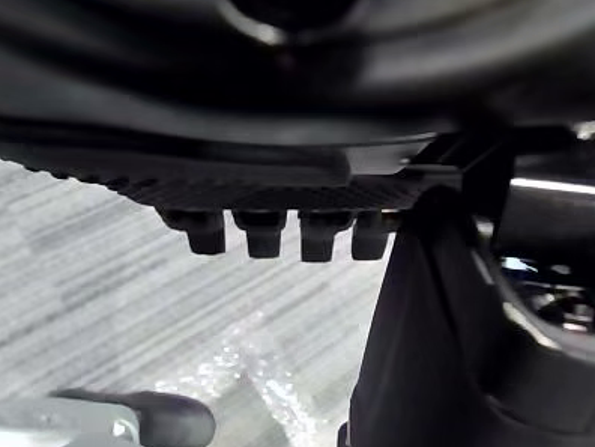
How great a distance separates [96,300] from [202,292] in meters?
0.122

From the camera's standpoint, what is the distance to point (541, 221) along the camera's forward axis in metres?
0.054

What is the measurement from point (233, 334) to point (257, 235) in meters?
0.460

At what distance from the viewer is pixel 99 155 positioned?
6.4cm

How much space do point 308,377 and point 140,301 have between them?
0.235 meters

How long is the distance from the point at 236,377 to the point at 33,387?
0.757 feet

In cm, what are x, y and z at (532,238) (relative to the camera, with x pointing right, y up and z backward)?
(2.9, -0.2, -5.5)

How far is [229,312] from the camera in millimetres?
558

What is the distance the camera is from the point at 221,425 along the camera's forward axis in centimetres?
52.6

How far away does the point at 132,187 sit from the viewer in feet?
0.251

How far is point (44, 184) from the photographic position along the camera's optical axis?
0.538 m

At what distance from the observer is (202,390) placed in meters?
0.529

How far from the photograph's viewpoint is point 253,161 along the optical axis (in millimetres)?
64

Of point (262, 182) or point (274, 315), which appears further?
point (274, 315)

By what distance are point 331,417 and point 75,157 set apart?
571 mm

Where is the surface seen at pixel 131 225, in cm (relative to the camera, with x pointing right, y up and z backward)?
(-20.4, -0.3, -55.0)

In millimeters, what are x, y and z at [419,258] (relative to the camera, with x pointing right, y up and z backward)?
(17, -5, -63)

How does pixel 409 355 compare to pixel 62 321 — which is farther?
pixel 62 321

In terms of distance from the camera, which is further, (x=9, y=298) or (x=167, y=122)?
(x=9, y=298)

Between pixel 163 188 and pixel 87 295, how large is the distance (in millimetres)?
502

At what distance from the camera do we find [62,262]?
1.702 feet
